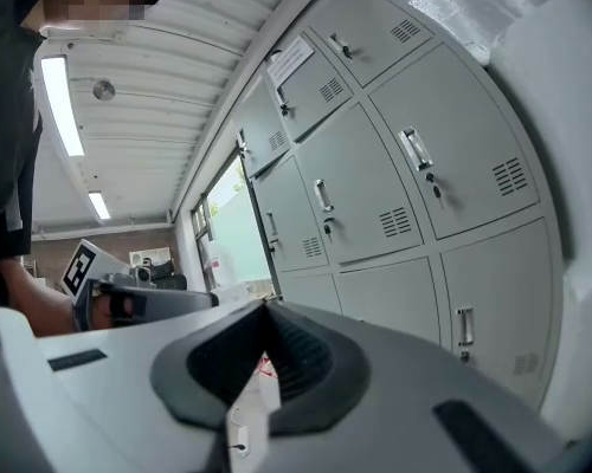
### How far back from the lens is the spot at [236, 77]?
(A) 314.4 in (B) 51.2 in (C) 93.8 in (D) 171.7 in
(B)

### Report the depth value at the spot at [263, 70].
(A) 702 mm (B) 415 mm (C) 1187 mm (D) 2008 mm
(C)

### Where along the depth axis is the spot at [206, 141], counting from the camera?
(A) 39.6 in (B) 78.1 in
(B)

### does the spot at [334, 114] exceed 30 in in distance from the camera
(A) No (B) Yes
(A)

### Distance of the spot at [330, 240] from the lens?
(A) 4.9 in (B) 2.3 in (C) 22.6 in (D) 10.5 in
(C)

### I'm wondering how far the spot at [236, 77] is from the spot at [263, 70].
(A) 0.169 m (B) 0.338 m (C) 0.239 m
(B)

